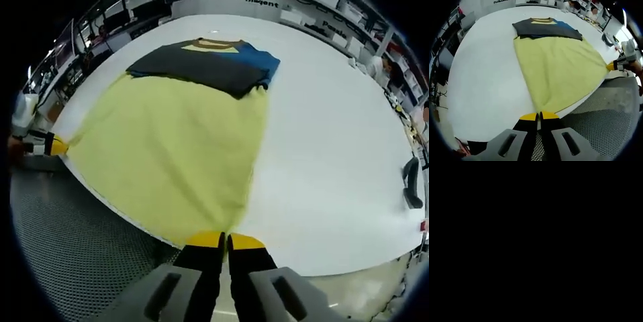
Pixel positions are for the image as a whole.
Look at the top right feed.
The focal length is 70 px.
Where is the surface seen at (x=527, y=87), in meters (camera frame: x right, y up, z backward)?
(-0.021, -0.015, -0.148)

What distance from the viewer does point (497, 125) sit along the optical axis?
0.11 metres

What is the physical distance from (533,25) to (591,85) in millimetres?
327

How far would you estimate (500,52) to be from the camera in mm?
176

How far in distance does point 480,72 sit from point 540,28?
0.27 meters

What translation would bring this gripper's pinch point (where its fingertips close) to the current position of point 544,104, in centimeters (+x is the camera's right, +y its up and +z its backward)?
(1.7, 0.2, -1.4)

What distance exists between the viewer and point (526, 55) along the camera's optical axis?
0.18 metres

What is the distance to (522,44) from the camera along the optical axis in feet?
0.63

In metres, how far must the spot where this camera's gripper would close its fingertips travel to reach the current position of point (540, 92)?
0.04

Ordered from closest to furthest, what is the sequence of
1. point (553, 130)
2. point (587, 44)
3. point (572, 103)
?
point (553, 130) < point (572, 103) < point (587, 44)

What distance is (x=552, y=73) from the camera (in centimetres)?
16.8

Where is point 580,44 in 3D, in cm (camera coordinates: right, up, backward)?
(18.8, 16.1, -24.3)

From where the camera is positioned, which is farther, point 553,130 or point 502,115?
point 502,115

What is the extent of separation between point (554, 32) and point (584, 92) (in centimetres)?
25.0

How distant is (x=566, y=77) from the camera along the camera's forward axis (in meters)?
0.17

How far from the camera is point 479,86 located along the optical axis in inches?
5.26

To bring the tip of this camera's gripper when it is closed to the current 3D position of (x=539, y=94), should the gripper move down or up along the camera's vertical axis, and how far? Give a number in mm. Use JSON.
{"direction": "up", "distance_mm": 21}

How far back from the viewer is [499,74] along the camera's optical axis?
152 millimetres

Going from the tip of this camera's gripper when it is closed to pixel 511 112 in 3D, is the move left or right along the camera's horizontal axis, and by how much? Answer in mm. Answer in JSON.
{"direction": "left", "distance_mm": 50}

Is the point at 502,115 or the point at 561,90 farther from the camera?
the point at 561,90

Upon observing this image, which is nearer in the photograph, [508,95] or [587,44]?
[508,95]

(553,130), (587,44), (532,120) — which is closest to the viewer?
(553,130)

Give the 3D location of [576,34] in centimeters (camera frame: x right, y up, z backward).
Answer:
(20.2, 23.9, -26.8)

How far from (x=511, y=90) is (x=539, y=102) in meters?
0.06

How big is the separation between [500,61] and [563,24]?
15.96 inches

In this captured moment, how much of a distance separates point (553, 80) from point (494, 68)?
0.15 m

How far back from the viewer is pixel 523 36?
207 millimetres
